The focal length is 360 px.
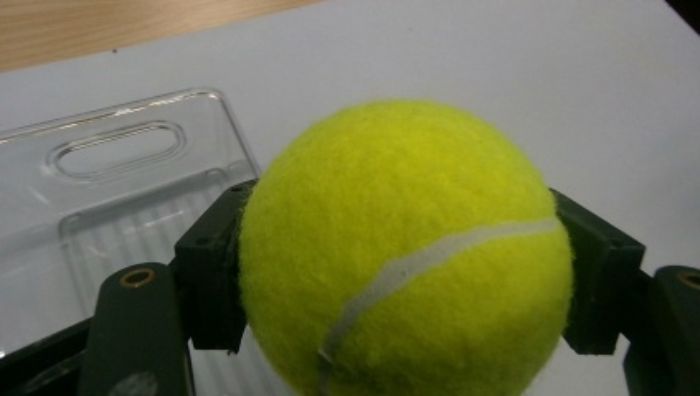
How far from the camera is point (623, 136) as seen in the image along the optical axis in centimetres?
33.3

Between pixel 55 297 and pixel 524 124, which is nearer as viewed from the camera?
pixel 55 297

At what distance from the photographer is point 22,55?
0.241 m

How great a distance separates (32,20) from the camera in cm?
25.3

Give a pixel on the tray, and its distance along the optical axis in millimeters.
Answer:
(124, 165), 204 millimeters

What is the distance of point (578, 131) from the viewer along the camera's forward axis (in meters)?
0.321

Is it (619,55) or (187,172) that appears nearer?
(187,172)

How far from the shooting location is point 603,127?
1.085 ft

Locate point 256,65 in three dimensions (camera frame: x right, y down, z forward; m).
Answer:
(-0.070, -0.100, 0.269)

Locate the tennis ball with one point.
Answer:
(405, 248)

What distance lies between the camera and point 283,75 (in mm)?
271

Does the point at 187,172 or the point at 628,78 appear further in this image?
the point at 628,78

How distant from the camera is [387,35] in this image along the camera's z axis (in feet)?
1.020

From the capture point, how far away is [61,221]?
19.7 cm

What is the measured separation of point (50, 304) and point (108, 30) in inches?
7.73

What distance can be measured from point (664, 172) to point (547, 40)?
16.6 centimetres

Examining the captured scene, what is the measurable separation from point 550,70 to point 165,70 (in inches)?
13.31

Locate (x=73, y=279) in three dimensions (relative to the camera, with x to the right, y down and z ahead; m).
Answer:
(-0.148, 0.044, 0.191)
